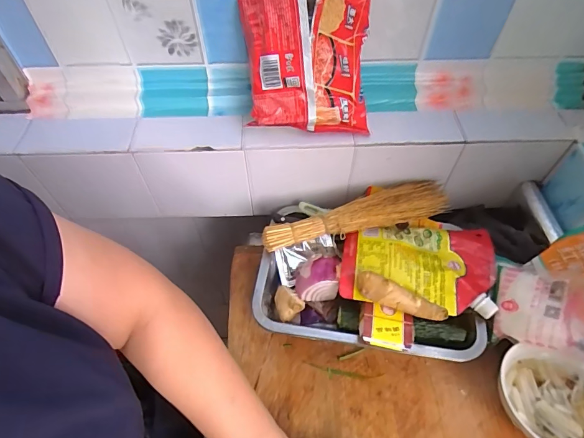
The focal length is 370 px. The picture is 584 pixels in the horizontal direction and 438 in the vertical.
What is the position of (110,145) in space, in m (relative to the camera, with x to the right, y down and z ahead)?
(-0.240, -0.096, 0.493)

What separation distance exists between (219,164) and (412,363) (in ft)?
1.217

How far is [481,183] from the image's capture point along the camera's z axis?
1.901 feet

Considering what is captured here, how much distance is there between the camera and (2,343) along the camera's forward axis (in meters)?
0.199

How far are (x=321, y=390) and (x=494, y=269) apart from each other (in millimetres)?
278

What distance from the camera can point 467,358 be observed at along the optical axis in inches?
17.81

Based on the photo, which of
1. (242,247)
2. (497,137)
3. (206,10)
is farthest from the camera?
(242,247)

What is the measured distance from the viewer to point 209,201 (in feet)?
1.911

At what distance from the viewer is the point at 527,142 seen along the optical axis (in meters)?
0.508

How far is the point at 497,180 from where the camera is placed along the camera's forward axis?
1.873 ft

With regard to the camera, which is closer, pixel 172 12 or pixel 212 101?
pixel 172 12

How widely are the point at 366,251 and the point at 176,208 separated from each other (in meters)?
0.302

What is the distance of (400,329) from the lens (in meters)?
0.445

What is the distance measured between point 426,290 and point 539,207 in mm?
228

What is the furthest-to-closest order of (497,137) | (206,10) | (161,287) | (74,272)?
1. (497,137)
2. (206,10)
3. (161,287)
4. (74,272)

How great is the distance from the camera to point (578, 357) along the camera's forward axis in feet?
1.324

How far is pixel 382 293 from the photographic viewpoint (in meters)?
0.449

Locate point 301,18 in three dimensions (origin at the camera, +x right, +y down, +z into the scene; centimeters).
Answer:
(1.1, -23.4, 43.7)

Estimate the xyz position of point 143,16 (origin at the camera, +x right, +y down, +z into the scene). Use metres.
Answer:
(-0.186, -0.255, 0.470)

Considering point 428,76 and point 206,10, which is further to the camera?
point 428,76

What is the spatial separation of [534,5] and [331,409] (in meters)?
0.569

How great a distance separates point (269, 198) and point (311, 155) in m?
0.109

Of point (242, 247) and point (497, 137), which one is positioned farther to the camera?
point (242, 247)
